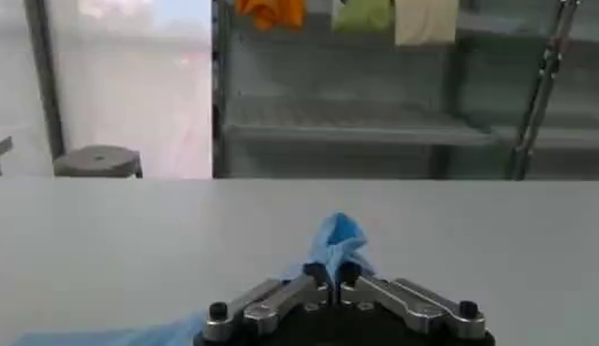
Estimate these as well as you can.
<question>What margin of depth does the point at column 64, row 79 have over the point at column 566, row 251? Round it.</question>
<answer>1.1 m</answer>
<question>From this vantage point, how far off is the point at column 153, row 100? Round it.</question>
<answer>1.6 m</answer>
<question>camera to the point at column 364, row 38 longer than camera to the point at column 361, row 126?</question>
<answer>yes</answer>
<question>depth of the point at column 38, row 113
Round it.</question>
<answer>1.6 m</answer>
